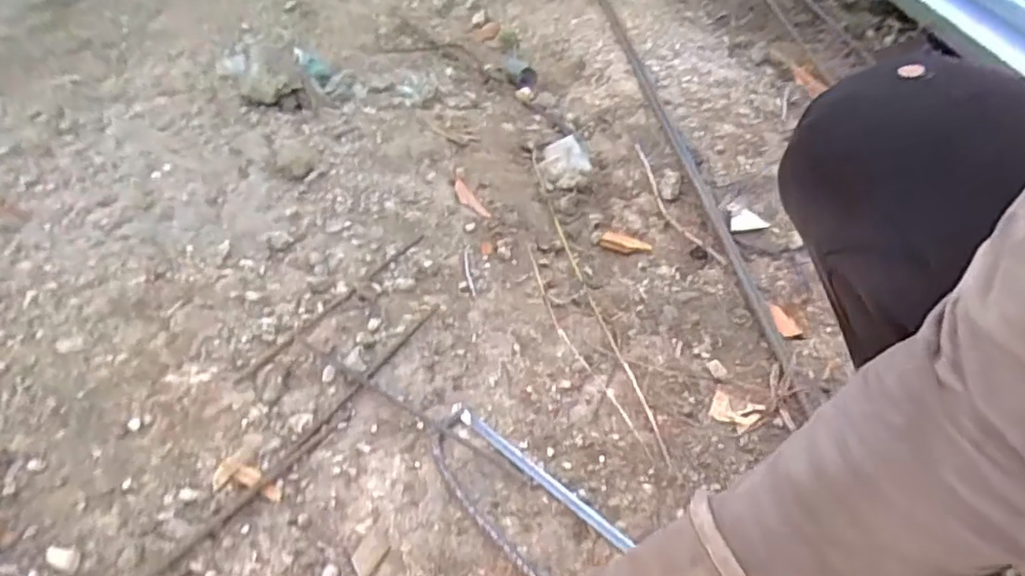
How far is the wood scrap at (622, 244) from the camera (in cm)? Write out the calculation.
Edge pixels: (600, 236), (651, 251)
Actual size ≈ 7.9 cm
Apparent size = √((651 - 600)² + (251 - 236)²) = 53 px
Focal length ≈ 620 px
Depth = focal length × actual size / apparent size = 620 × 7.9 / 53 = 92.4 cm
